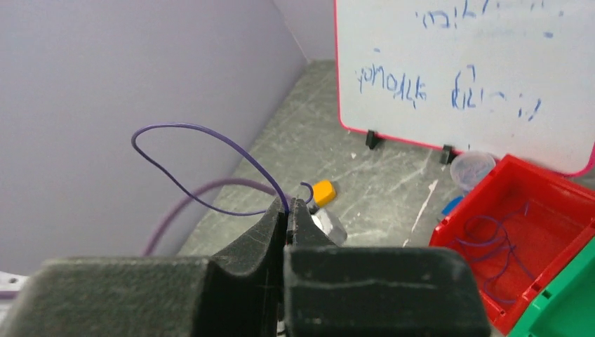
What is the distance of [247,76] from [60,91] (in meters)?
0.409

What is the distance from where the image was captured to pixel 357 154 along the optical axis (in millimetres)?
632

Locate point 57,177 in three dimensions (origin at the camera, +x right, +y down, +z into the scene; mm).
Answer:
(-476, 21, 585)

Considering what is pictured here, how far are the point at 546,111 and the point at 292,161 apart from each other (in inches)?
19.06

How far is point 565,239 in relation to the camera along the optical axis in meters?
0.376

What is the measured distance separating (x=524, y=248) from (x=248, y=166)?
609 mm

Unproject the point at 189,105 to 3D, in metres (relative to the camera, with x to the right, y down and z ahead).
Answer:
(-0.272, -0.147, 0.730)

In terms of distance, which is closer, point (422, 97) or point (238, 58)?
point (422, 97)

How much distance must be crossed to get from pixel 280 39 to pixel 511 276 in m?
0.769

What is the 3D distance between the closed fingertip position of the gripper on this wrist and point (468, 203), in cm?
32.3

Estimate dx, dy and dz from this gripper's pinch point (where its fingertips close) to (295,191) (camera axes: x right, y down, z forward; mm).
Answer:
(-12, 34, 520)

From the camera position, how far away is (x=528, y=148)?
404mm

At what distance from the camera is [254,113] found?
2.817 feet

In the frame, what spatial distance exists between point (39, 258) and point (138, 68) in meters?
0.426

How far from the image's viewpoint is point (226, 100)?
2.600 ft

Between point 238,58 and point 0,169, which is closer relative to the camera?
point 0,169

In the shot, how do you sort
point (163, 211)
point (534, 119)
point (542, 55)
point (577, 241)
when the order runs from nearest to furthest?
1. point (577, 241)
2. point (542, 55)
3. point (534, 119)
4. point (163, 211)

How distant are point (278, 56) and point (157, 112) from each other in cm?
37.4

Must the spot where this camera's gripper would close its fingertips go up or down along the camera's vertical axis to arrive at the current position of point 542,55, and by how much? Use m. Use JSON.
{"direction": "up", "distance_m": 0.153}

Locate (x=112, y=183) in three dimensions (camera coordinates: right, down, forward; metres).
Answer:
(-0.411, 0.036, 0.653)

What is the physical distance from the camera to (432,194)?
19.75 inches

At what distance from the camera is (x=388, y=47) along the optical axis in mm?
517

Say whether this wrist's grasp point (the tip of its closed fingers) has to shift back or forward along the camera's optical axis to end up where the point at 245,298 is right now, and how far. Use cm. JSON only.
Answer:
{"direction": "back", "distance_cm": 10.0}

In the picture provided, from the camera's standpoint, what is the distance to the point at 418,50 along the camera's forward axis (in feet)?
1.568

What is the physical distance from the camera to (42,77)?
1.759 feet

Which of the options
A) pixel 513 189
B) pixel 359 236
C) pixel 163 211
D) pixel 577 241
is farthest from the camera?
pixel 163 211

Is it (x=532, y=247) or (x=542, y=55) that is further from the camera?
(x=532, y=247)
